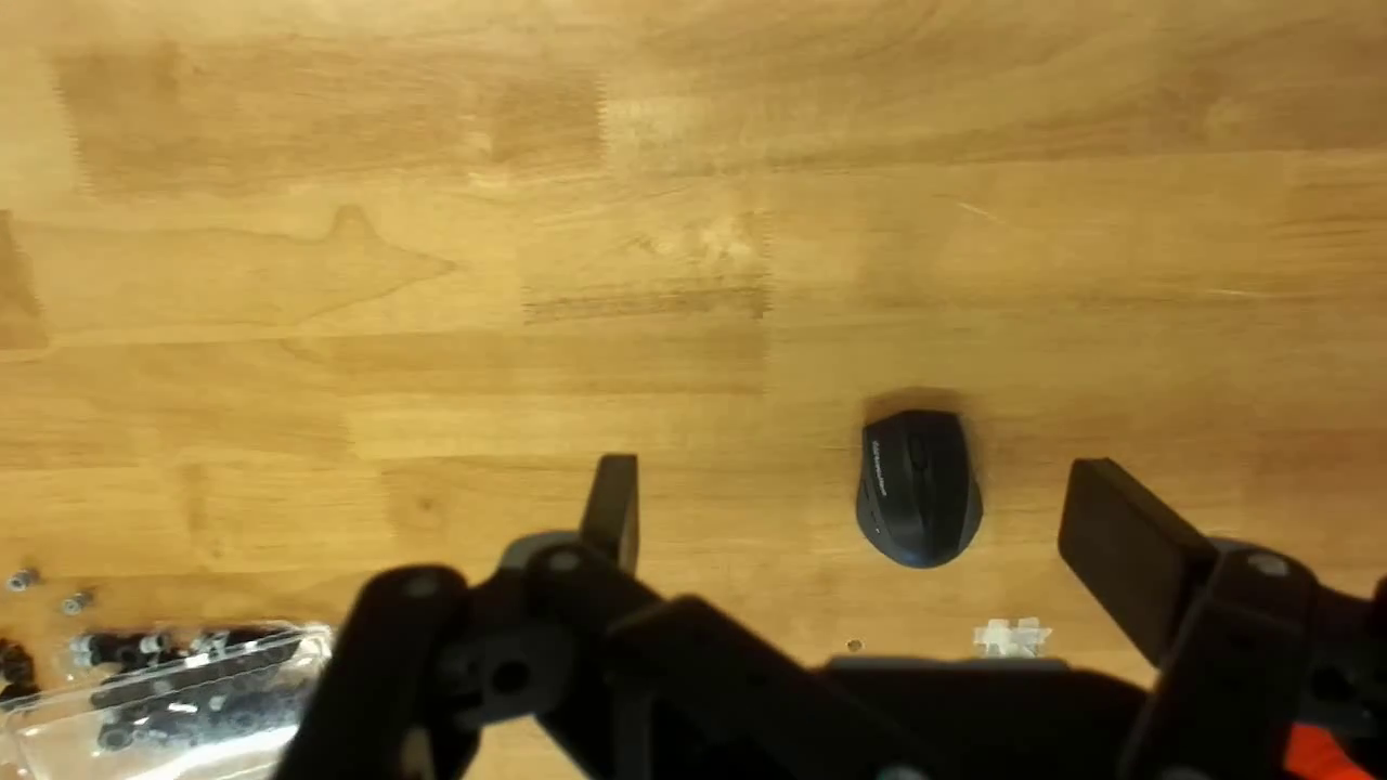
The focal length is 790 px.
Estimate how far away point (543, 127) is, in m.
0.40
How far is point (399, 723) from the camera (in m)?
0.08
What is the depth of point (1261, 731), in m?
0.07
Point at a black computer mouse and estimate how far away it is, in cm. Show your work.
Location: (917, 491)
Edge pixels: (919, 411), (919, 567)
Size in pixels = 567 - 411 = 156 px
Physical size ≈ 9.2 cm
Depth = focal length * physical size / size in pixels = 790 * 9.2 / 156 = 46.6 cm
